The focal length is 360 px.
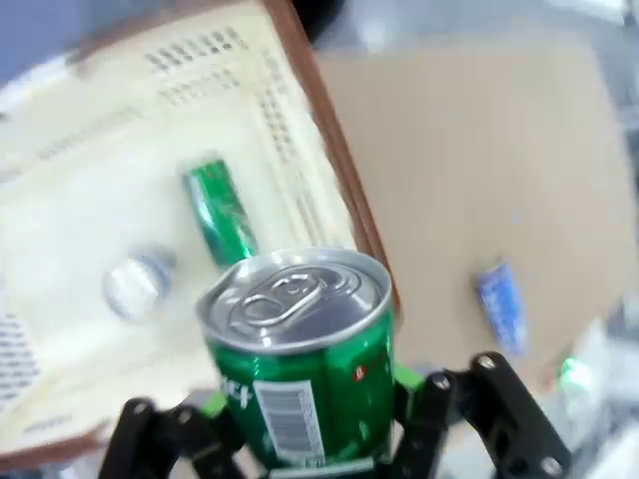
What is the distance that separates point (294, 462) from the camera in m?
0.108

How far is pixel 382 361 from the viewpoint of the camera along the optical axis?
111 millimetres

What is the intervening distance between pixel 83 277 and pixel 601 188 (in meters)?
0.938

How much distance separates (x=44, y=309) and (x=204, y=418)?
38.4 centimetres

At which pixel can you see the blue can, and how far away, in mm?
(501, 305), 507 mm

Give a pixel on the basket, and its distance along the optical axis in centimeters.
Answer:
[334,169], 23.5 centimeters

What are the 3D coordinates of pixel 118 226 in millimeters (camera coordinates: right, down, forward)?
(-241, -35, 365)

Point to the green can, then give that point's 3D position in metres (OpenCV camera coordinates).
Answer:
(299,358), at (-0.008, 0.028, 0.095)

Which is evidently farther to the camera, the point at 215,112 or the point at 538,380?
the point at 538,380

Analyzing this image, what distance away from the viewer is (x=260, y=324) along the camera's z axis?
0.336 ft

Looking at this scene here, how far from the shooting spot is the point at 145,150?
368 millimetres

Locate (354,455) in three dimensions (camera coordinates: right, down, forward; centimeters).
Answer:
(0.9, 6.8, 11.0)

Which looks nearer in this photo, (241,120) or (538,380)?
(241,120)

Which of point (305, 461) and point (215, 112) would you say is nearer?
point (305, 461)

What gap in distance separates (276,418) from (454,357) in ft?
1.526

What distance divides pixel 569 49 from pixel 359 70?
58.0 cm

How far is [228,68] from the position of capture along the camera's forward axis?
311mm

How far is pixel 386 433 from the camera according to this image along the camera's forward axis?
12.1cm

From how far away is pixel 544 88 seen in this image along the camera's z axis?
557mm

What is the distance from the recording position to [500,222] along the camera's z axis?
523mm
